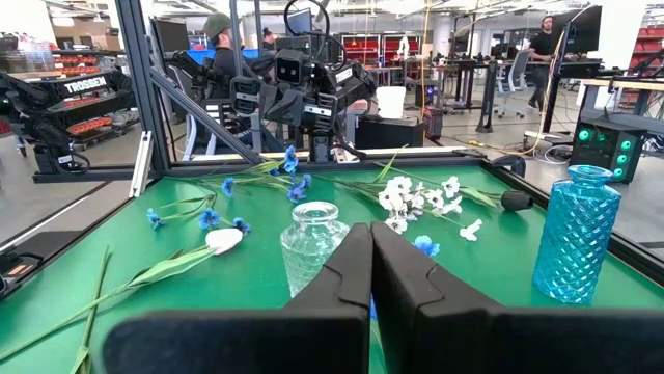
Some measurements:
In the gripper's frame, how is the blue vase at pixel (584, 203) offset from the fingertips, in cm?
22.1 cm to the right, 6.6 cm down, 18.1 cm forward
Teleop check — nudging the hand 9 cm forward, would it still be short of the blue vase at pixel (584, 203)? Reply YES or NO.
YES
